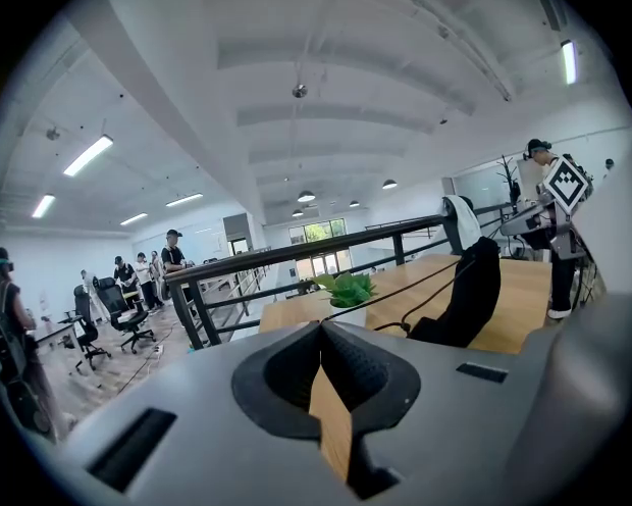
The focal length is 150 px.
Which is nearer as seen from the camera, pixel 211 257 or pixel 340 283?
pixel 340 283

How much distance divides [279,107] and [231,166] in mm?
1555

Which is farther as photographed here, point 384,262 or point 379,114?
point 379,114

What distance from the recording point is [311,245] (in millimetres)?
911

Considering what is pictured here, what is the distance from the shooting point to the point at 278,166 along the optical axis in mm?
4235

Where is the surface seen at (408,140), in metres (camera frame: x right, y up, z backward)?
(2.891, 3.522, -3.728)

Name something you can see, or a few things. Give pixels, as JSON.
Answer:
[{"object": "bag", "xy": [466, 293]}, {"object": "drawstring", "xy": [408, 288]}]

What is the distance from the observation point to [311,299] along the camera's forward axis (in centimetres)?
72.5

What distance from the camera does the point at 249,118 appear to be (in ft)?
7.848

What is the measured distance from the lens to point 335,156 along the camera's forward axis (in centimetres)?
426.2

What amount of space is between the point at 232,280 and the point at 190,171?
3.044 meters

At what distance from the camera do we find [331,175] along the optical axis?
5.317 metres

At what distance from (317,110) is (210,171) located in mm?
2544

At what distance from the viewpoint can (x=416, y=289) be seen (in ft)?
1.869

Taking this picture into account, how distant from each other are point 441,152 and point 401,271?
5672 millimetres

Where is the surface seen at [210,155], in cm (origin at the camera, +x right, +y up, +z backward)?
(-118.7, 108.4, -135.3)

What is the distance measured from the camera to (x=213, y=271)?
2.608ft

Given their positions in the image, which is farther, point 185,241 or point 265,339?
point 185,241
